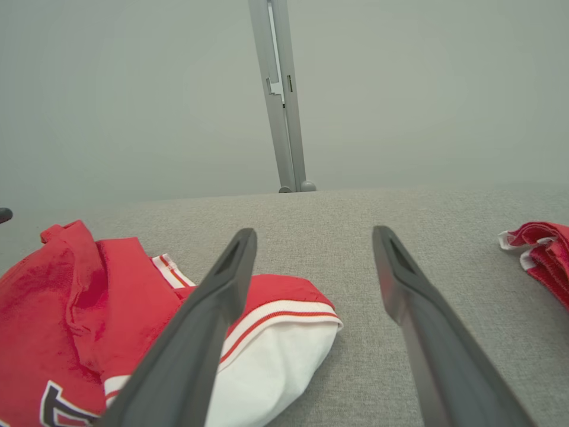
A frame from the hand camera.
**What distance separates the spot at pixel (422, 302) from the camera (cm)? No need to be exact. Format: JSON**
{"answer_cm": 7}

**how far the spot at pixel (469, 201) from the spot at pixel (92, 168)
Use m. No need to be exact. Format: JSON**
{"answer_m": 0.93}

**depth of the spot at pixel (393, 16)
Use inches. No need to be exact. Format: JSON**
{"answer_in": 22}

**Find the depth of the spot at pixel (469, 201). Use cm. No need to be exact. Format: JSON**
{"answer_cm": 37}

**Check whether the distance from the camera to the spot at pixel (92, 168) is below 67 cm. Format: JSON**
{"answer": false}

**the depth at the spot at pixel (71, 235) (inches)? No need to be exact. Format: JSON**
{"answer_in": 11}

